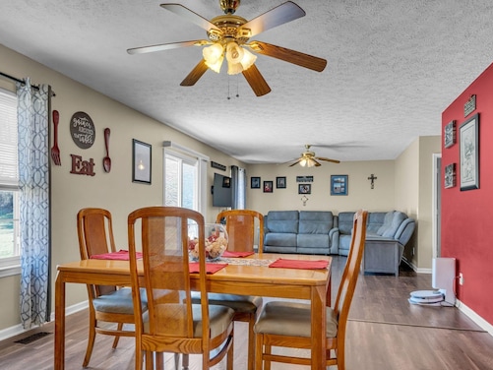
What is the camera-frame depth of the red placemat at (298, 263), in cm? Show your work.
Edges: (271, 263), (328, 265)
Physical size parallel to the image plane: about 32.7 cm
Size in pixels = sqrt((328 - 271)^2 + (265 - 263)^2) = 57 px
Focal length: about 380 px
Depth = focal length * physical size / size in pixels = 380 * 32.7 / 57 = 218.0 cm
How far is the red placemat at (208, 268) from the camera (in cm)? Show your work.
Edges: (188, 264), (228, 265)
Physical size parallel to the image plane: about 20.4 cm
Size in pixels = sqrt((228 - 188)^2 + (265 - 264)^2) = 40 px
Depth = focal length * physical size / size in pixels = 380 * 20.4 / 40 = 193.8 cm
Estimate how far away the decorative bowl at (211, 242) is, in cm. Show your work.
Edges: (188, 242), (228, 242)
Physical size parallel to the image plane: about 23.8 cm
Size in pixels = 228 - 188 = 40 px
Depth = focal length * physical size / size in pixels = 380 * 23.8 / 40 = 226.1 cm
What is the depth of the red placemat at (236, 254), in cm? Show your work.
Edges: (223, 253), (251, 255)
Physical size parallel to the image plane: about 19.7 cm
Size in pixels = sqrt((251 - 223)^2 + (255 - 253)^2) = 28 px
Depth = focal length * physical size / size in pixels = 380 * 19.7 / 28 = 267.4 cm
